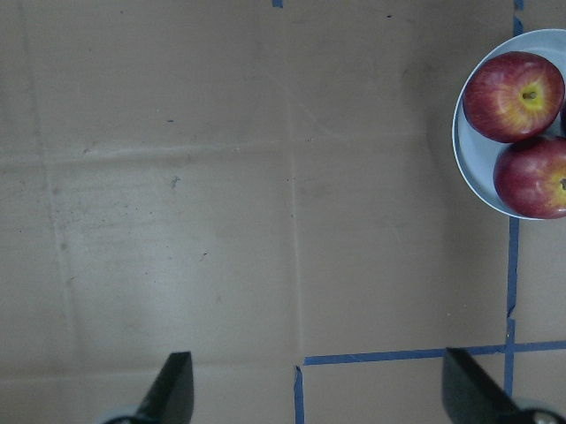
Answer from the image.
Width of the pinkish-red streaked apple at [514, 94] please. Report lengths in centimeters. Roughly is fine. 8 centimeters
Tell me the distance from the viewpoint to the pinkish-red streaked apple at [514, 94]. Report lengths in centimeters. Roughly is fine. 34 centimeters
